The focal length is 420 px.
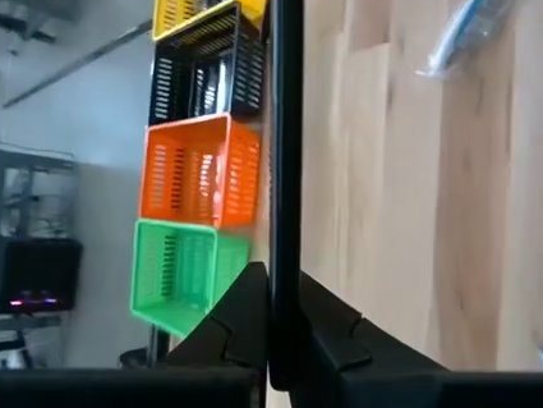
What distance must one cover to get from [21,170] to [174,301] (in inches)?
111.82

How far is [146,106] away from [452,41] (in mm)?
2191

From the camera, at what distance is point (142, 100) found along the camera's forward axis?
231.6 cm

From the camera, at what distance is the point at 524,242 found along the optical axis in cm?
27.3

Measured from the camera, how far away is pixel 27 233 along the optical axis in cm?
277.9

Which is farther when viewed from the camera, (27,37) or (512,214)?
(27,37)

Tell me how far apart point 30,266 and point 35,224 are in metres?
0.466

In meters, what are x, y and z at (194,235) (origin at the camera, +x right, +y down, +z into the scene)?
(-0.092, 0.038, 0.487)

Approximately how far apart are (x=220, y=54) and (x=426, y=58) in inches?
9.80

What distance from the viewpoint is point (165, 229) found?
1.633 feet

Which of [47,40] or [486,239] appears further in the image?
[47,40]

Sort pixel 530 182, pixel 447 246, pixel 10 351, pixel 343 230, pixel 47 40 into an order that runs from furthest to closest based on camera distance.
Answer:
pixel 47 40 → pixel 10 351 → pixel 343 230 → pixel 447 246 → pixel 530 182

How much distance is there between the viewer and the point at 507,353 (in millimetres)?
272

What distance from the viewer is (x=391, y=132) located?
0.340m

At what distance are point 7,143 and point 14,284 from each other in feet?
6.971

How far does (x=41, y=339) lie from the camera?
114.42 inches

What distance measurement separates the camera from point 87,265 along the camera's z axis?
8.493 feet

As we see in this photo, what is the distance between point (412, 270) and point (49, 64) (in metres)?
3.892

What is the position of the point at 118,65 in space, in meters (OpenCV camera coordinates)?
(-0.975, -0.877, 2.569)

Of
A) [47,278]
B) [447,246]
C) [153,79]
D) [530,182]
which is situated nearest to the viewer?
[530,182]

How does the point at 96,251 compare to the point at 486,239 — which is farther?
the point at 96,251

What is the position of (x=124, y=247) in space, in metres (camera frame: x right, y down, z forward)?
(-0.843, 0.249, 2.300)

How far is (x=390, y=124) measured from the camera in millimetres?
341
